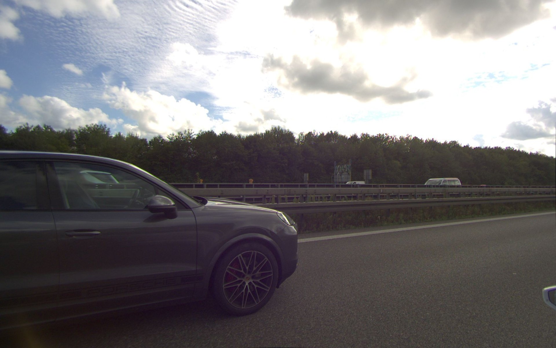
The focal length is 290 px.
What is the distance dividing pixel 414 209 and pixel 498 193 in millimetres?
10108

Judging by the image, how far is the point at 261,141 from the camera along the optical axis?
79.3 metres

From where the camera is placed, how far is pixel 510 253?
226 inches

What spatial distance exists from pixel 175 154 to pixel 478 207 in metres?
66.9

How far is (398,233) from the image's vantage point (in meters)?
7.78

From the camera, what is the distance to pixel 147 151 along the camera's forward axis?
67.6 m

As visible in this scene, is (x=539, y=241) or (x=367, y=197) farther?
(x=367, y=197)

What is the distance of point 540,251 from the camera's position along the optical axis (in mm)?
6038

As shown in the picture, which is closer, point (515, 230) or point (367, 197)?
point (515, 230)

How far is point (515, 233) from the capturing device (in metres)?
8.11

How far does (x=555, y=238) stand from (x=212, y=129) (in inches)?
2751

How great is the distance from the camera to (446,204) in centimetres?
1318

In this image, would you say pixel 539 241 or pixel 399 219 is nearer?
pixel 539 241

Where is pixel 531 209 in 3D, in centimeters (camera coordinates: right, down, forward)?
(1276, 163, 1447)

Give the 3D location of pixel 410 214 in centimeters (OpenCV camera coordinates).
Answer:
(500, 141, 1090)

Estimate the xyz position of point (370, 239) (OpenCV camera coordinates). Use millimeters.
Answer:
(2209, 1476, 6977)

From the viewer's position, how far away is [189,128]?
74.0 meters

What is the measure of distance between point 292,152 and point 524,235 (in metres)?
72.8

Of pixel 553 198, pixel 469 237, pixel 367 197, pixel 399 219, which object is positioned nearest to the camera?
pixel 469 237

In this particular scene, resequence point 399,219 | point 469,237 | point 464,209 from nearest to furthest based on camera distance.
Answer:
point 469,237, point 399,219, point 464,209

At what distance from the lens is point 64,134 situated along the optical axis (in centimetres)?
6679

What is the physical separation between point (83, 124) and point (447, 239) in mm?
82832

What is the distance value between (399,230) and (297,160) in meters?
71.3
